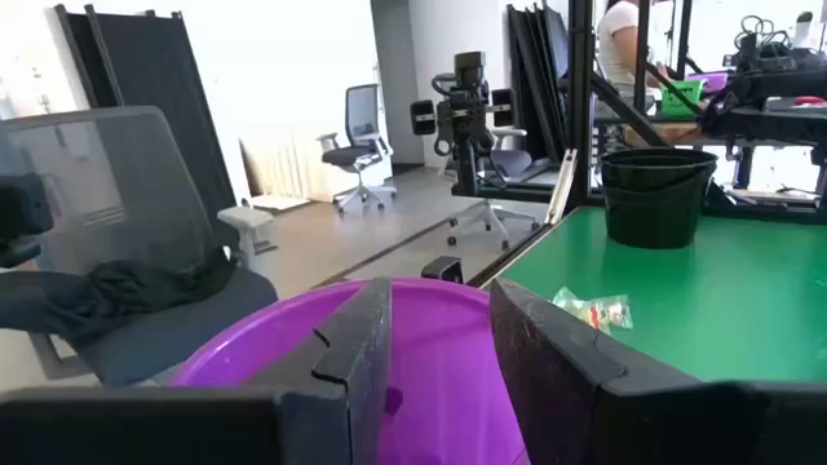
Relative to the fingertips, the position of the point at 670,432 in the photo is lower.
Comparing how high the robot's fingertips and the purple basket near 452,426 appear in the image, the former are higher.
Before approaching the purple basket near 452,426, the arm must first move 1cm right and 14cm down.
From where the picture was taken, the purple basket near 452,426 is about 25cm away.
